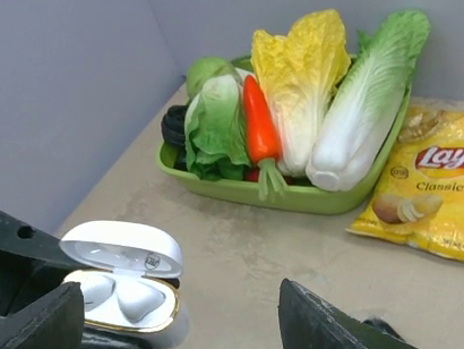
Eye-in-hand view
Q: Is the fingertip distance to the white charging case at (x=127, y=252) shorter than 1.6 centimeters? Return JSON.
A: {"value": false}
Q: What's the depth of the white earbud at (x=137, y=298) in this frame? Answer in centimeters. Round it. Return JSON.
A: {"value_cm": 16}
